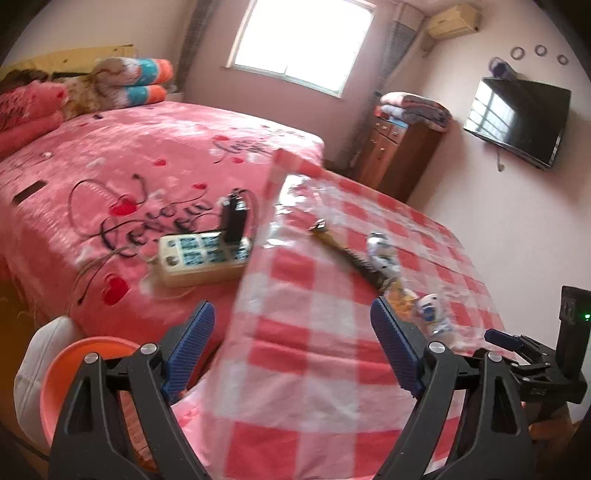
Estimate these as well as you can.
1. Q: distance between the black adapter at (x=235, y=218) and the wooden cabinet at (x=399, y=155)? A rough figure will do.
154 centimeters
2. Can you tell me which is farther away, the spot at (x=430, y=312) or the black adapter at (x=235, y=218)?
the black adapter
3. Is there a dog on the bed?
No, there is no dog on the bed.
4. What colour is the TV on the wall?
The TV is black.
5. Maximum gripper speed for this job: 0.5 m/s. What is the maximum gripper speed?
The maximum gripper speed is 0.5 m/s.
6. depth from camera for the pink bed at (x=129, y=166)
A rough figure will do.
55 centimeters
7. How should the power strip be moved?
Gently, without tugging its cord.
